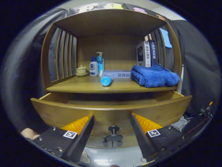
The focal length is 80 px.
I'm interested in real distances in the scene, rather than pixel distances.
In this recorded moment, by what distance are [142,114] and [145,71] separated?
16.2cm

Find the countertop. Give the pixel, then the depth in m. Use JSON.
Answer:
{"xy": [92, 87], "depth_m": 0.251}

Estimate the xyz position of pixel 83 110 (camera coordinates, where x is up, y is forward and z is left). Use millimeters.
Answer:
(-59, 133, 54)

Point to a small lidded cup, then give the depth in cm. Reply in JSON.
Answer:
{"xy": [81, 70], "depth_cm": 44.9}

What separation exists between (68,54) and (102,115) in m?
0.472

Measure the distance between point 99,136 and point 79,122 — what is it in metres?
0.083

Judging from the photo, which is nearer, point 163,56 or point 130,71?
point 163,56

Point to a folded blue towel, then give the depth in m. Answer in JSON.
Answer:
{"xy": [154, 76], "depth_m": 0.210}

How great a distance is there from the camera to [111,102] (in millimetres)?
348

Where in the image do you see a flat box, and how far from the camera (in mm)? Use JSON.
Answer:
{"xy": [117, 74], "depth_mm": 392}

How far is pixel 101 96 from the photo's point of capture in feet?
1.327

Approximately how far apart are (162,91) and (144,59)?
0.224 metres

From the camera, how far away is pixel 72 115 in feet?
0.446

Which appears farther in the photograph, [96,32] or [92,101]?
[96,32]

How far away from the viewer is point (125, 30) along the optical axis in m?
0.388

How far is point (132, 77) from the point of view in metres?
0.390

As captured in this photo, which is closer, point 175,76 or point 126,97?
point 175,76

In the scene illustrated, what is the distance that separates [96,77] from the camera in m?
0.426

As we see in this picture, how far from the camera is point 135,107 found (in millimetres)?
135

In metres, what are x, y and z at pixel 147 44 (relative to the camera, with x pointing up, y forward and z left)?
(0.255, 0.337, -0.201)

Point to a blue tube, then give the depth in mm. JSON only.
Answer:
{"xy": [106, 81], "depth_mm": 244}

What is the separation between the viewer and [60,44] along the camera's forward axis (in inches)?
11.88
